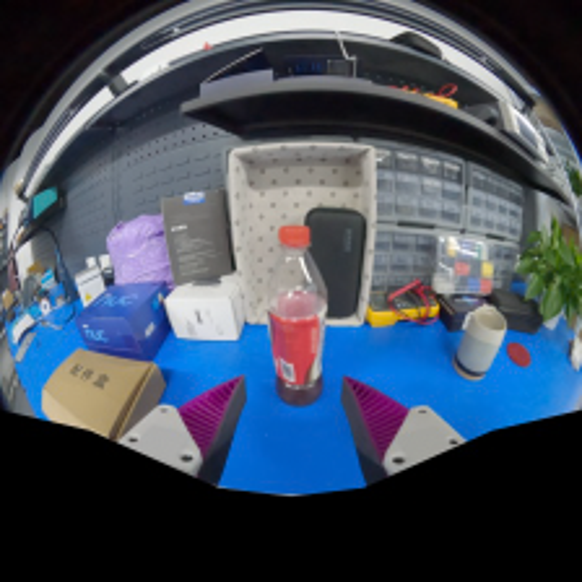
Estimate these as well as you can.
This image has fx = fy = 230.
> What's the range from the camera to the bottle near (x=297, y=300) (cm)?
Somewhere near 22.7 cm.
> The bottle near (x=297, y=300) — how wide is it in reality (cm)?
6.1 cm, roughly.
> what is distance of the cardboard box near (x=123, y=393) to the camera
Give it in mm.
225 mm, roughly.
